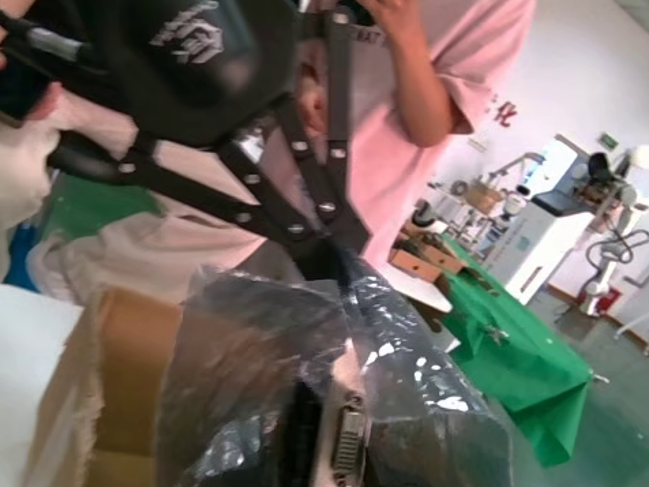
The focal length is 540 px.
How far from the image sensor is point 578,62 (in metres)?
6.47

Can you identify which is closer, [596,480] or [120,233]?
[120,233]

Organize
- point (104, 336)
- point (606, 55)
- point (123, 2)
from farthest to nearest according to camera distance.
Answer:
point (606, 55), point (104, 336), point (123, 2)

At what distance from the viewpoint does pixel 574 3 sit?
20.718 ft

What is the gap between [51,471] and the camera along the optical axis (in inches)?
11.84

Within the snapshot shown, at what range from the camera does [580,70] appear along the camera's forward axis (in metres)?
6.49

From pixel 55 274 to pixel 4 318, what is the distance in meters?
0.52

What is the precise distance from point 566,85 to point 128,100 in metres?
7.20

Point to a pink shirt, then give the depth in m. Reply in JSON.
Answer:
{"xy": [442, 45], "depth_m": 0.912}

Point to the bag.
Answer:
(239, 371)

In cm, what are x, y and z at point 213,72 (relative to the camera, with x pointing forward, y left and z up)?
(20.4, 4.3, 6.5)

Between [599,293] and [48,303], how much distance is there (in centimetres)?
302.2

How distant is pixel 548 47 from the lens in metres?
6.43

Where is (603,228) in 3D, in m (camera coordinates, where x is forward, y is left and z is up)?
(2.898, -1.470, 0.077)

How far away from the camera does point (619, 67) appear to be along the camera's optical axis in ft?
21.26

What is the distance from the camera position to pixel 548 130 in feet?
21.84

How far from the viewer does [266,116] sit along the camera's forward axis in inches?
8.73

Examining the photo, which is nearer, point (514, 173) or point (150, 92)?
point (150, 92)

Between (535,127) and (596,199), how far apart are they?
4007mm
